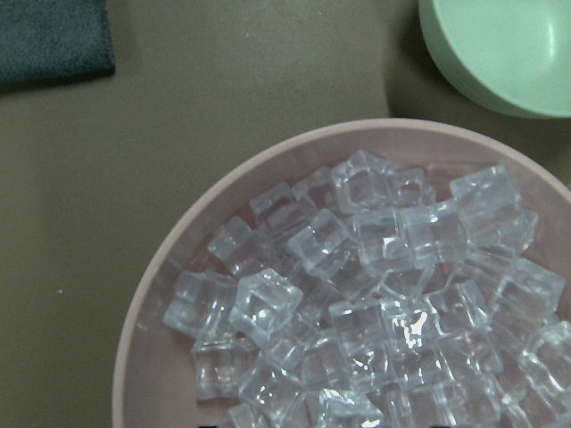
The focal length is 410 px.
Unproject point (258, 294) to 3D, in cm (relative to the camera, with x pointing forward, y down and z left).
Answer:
(18.6, 3.7, 1.3)

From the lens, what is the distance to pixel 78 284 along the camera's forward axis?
234mm

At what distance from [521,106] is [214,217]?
156 millimetres

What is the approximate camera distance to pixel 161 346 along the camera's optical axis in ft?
0.555

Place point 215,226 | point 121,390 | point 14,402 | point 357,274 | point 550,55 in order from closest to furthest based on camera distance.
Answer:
point 121,390, point 215,226, point 357,274, point 14,402, point 550,55

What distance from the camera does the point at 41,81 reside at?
0.235m

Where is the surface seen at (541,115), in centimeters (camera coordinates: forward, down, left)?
(20.3, -4.8, -12.6)

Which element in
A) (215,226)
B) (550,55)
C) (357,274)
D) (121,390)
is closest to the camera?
(121,390)

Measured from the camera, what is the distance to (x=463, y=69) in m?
0.199

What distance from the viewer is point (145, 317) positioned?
0.489 ft

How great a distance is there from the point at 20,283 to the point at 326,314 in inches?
6.81

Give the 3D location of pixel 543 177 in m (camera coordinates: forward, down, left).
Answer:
(0.155, -0.013, -0.097)

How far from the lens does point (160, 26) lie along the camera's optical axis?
0.241 metres

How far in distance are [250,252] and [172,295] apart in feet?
0.126

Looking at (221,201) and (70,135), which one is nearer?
(221,201)

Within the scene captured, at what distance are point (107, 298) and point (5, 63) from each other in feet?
0.455

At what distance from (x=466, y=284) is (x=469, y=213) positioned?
0.138 ft

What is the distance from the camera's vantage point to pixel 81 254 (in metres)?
0.235

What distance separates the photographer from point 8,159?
0.762 feet

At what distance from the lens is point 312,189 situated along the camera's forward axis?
18.6 centimetres

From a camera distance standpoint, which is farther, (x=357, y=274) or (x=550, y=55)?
(x=550, y=55)

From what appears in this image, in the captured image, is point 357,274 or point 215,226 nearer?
point 215,226

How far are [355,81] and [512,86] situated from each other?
97mm
